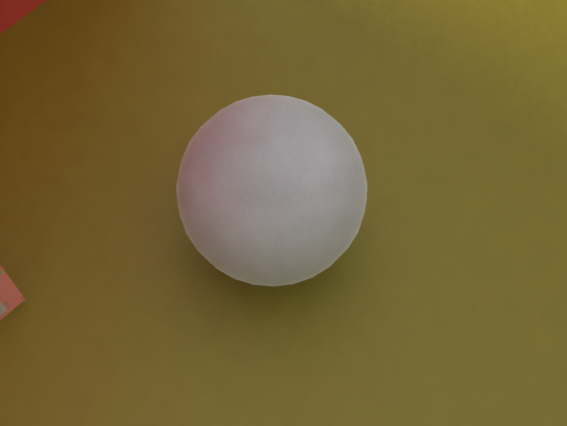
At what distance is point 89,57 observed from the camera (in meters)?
0.370

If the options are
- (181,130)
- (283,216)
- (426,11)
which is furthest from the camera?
(426,11)

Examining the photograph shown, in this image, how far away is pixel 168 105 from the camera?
35.9 centimetres

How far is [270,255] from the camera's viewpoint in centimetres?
27.6

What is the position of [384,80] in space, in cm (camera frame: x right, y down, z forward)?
(4.4, -5.8, 36.6)

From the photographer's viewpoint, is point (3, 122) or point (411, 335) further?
point (3, 122)

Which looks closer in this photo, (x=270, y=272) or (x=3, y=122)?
(x=270, y=272)

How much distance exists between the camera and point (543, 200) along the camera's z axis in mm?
340

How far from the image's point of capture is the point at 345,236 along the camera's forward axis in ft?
0.937

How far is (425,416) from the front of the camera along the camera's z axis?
0.300 metres

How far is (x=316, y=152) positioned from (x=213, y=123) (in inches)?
1.48

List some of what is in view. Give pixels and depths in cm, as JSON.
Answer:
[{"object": "ball", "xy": [271, 190], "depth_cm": 26.8}]

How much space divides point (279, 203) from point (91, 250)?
3.79 inches

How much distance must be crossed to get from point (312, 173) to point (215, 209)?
3.4cm

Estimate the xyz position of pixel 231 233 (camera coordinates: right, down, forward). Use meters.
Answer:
(-0.017, 0.007, 0.274)

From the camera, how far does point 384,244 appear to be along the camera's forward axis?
0.330m

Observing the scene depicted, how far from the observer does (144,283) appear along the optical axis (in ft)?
1.056

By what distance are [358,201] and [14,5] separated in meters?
0.189
